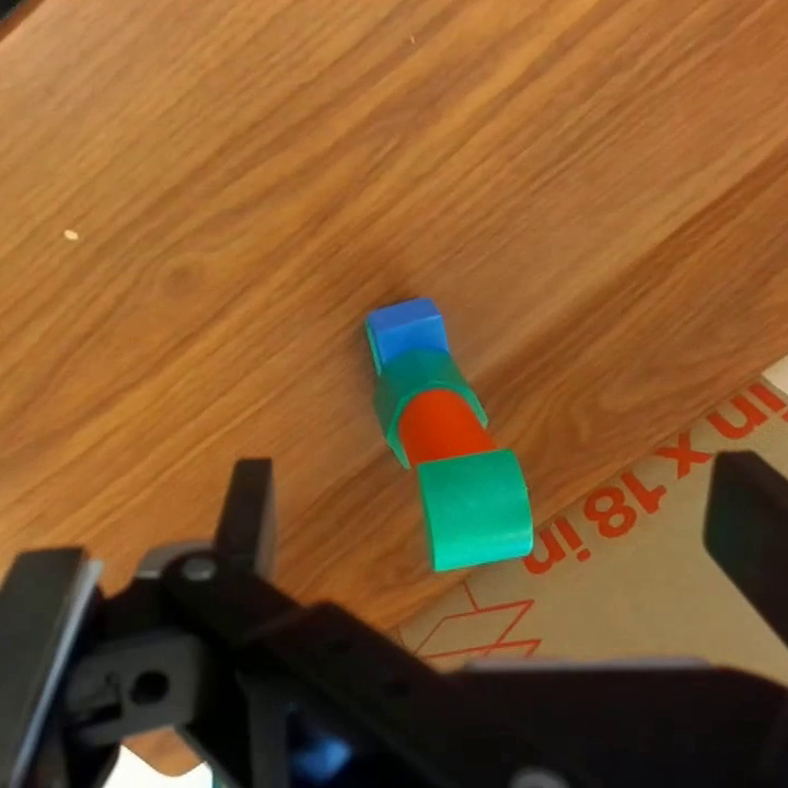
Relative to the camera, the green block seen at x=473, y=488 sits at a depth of 23.7 centimetres.
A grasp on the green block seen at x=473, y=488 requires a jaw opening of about 3.1 centimetres.
